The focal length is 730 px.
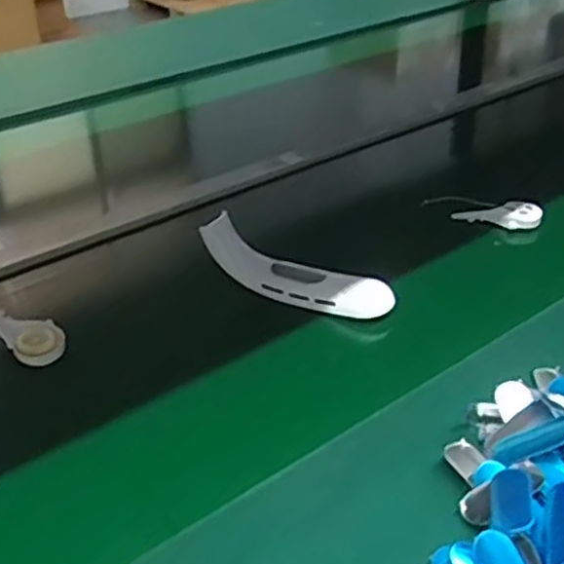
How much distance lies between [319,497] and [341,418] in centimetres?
19.9

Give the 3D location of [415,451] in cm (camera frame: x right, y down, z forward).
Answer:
(9.6, 12.2, 53.3)

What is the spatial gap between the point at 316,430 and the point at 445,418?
0.154 metres

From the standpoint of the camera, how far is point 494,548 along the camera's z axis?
444 mm

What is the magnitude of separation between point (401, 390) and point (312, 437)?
0.309ft

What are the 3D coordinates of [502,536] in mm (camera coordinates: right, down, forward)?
(132, 152, 446)

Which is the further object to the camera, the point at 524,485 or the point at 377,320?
the point at 377,320

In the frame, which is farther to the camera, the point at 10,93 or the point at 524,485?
the point at 10,93

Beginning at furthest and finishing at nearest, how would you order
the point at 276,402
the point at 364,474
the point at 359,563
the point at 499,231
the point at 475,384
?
the point at 499,231
the point at 276,402
the point at 475,384
the point at 364,474
the point at 359,563

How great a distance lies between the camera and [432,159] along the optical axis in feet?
5.935

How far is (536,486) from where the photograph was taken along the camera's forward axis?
0.478 m

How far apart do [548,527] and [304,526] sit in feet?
0.482

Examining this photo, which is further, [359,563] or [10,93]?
[10,93]

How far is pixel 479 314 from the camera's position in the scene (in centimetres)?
76.2

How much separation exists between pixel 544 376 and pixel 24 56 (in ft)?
7.192

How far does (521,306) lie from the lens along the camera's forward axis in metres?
0.782

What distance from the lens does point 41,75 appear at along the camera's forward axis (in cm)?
239.6

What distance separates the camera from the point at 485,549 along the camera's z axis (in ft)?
1.463

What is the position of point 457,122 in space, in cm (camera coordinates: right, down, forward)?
(39.7, -36.2, 163.9)

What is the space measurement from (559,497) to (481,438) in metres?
0.094

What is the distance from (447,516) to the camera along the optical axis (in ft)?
1.611

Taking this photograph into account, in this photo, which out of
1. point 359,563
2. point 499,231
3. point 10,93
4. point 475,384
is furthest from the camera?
point 10,93

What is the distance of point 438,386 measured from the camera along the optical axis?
22.56 inches
